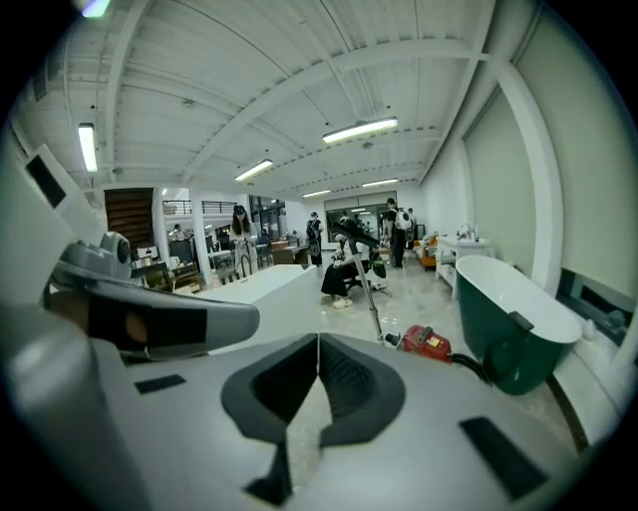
nearest pick (the spot at pixel column 298, row 174, the spot at pixel column 183, row 240): The spot at pixel column 183, row 240.
farthest of the spot at pixel column 221, row 244 and the spot at pixel column 232, row 234: The spot at pixel column 221, row 244.
the spot at pixel column 317, row 173 depth beyond the spot at pixel column 418, row 144: 1.76 metres.
